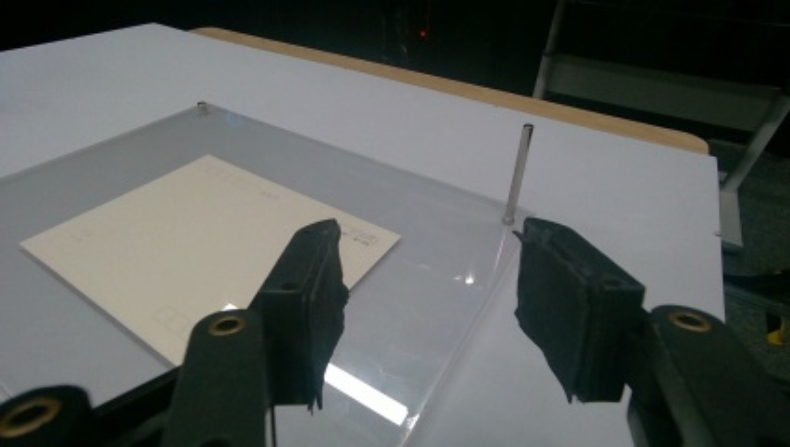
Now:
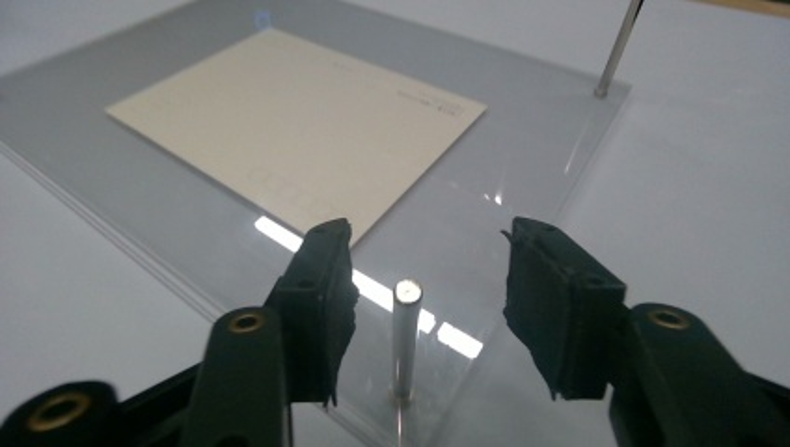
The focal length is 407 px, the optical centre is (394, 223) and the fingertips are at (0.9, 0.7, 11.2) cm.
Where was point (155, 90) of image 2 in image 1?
[79, 221]
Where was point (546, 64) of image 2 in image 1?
[460, 191]
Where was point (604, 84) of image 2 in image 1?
[510, 212]
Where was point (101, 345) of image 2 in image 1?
out of view
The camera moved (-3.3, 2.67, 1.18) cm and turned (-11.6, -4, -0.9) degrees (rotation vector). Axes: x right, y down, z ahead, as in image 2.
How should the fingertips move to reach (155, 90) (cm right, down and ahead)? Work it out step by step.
Match in image 1: (79, 221)
Lens distortion: small
Corrected for the turn = (79, 221) rotated by (11.6, 4, 0.9) degrees = (117, 135)
Shift in y = 135 − 90 = 45 px
Pixels from centre = 135 − 223 = -88 px
Depth = (focal length × move down − pixels from centre × move ahead) ÷ shift = (407 × 2.67 − (-88) × 1.18) ÷ 45 = (1086.69 − (-103.84)) ÷ 45 = 1190.53 ÷ 45 = 26.5 cm
Right of the camera ≈ -15.8 cm
Down from the camera ≈ -8.7 cm
From the fingertips = (right, down, depth) − fingertips = (-15.8, -8.7, 26.5) − (0.9, 0.7, 11.2) = (-16.7, -9.4, 15.3) cm
Between the fingers? no
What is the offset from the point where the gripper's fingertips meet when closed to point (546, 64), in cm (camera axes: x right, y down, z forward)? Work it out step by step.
Match in image 1: (460, 191)
Lens distortion: small
Corrected for the turn = (460, 191) rotated by (11.6, 4, 0.9) degrees = (494, 106)
Shift in x = 494 − 546 = -52 px
Pixels from centre = 494 − 394 = 100 px
Depth = (focal length × move right − pixels from centre × move ahead) ÷ shift = (407 × (-3.3) − 100 × 1.18) ÷ (-52) = (-1343.1 − 118) ÷ (-52) = -1461.1 ÷ (-52) = 28.1 cm
Right of the camera ≈ 10.6 cm
Down from the camera ≈ -11.1 cm
From the fingertips = (right, down, depth) − fingertips = (10.6, -11.1, 28.1) − (0.9, 0.7, 11.2) = (9.7, -11.8, 16.9) cm
Between the fingers? no
